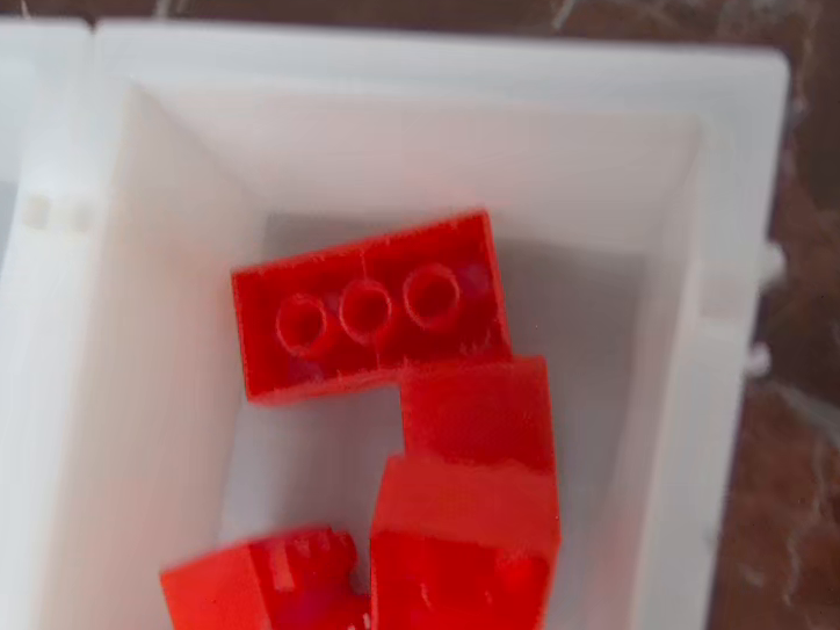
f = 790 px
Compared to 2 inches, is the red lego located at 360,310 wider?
No
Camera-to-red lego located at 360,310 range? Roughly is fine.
7 inches or so.
